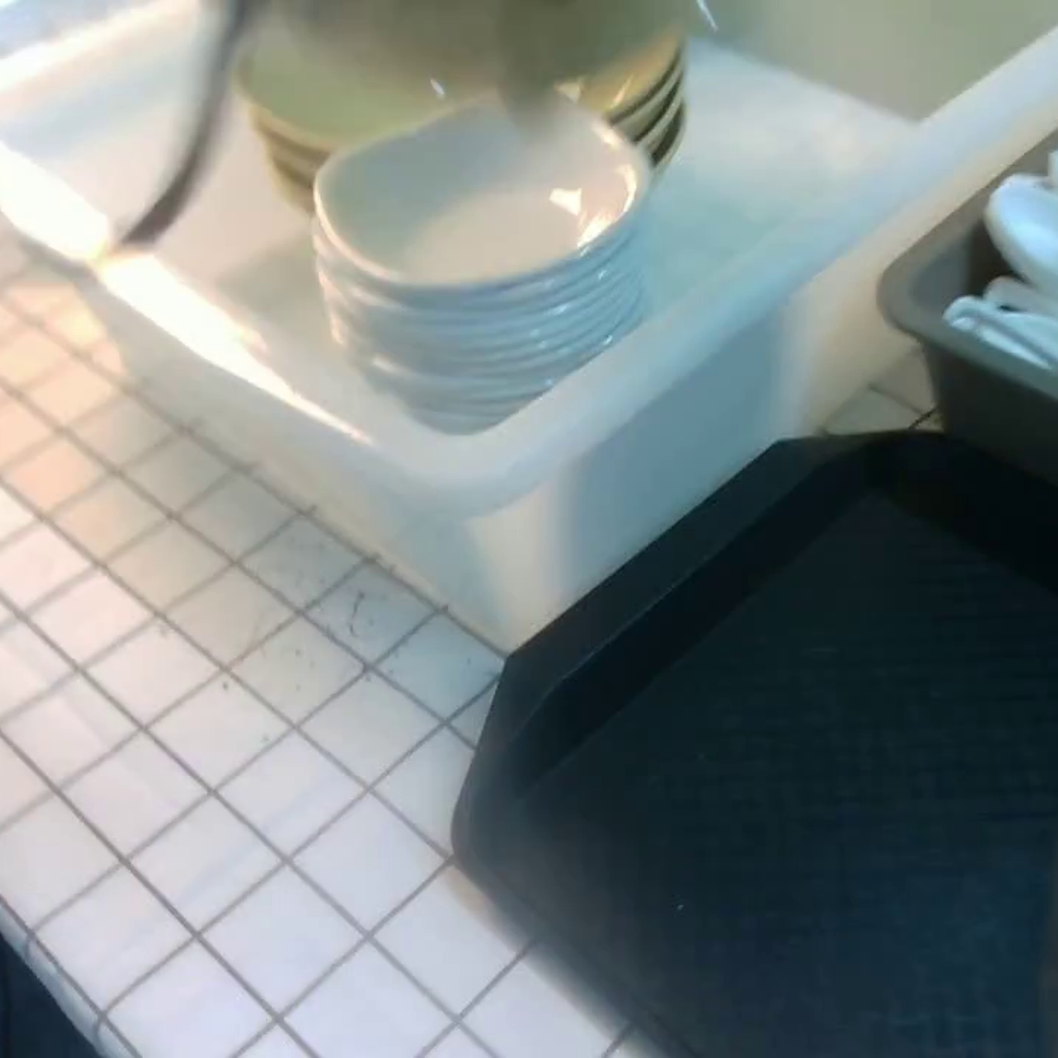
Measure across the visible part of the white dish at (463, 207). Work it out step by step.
Actual size ≈ 13.0 cm
Edges: (325, 237), (647, 157)
Apparent size = √((647 - 325)² + (237 - 157)²) = 332 px
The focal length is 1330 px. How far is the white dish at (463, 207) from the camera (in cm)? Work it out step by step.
Depth = focal length · actual size / apparent size = 1330 · 13.0 / 332 = 52.1 cm
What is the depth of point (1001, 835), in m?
0.504
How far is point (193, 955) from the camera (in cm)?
48.3
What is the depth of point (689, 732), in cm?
54.0
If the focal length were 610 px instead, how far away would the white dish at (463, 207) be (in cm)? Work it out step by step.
Depth = focal length · actual size / apparent size = 610 · 13.0 / 332 = 23.9 cm
